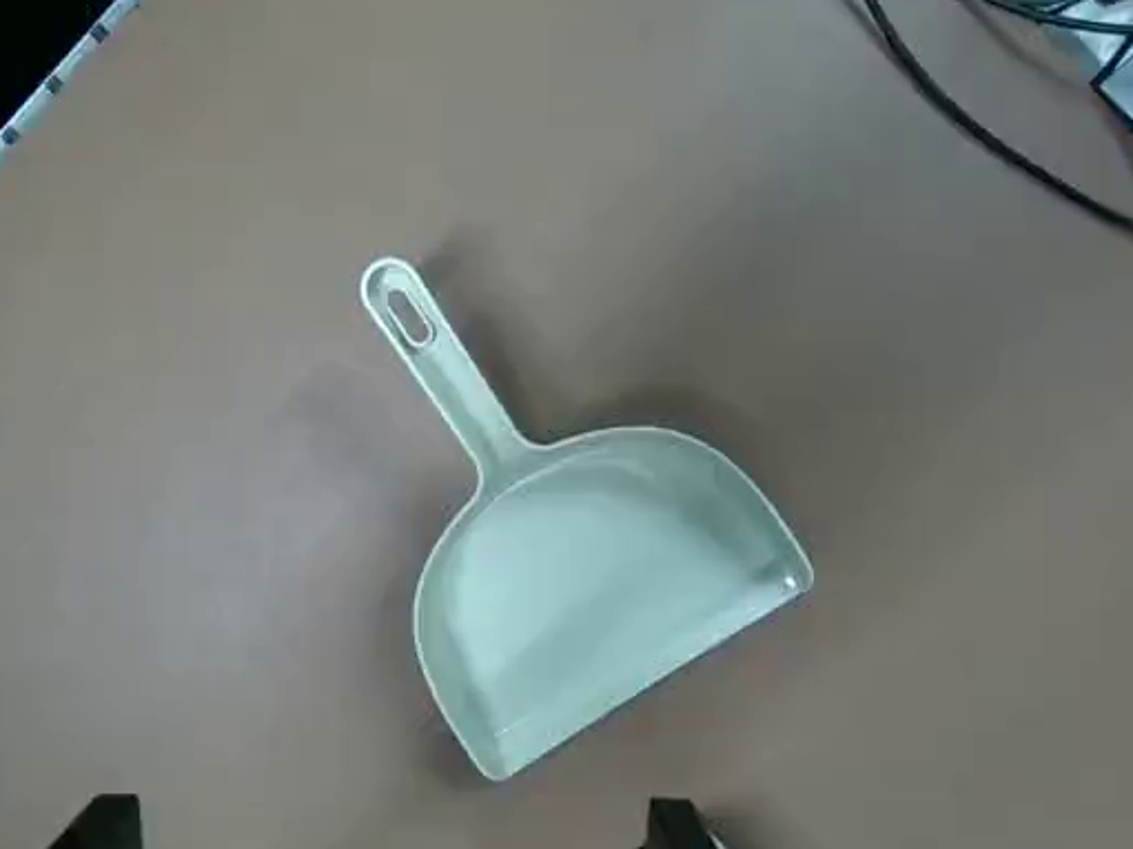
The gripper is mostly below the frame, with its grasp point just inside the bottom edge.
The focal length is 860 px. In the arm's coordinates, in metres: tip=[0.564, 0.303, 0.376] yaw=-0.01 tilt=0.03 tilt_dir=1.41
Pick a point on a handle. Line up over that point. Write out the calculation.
Handle: at (404, 309)
Spot straight below the gripper: (439, 553)
Offset right in the image ≈ -0.018 m
Offset up in the image ≈ 0.141 m
Image right, in the arm's axes = (cos(yaw), sin(yaw)) = (cos(-0.01), sin(-0.01)) = (1.000, -0.010)
Image up, in the arm's axes = (-sin(yaw), cos(yaw)) = (0.010, 1.000)
Move = offset right × image right + offset up × image up = -0.018 × (1.000, -0.010) + 0.141 × (0.010, 1.000) = (-0.017, 0.141) m
New position = tip + move = (0.564, 0.303) + (-0.017, 0.141) = (0.547, 0.444) m
Distance to move = √((-0.017)² + 0.141²) = 0.142 m
Lined up already (within 0.02 m)? 0.142 ≥ 0.02, so no
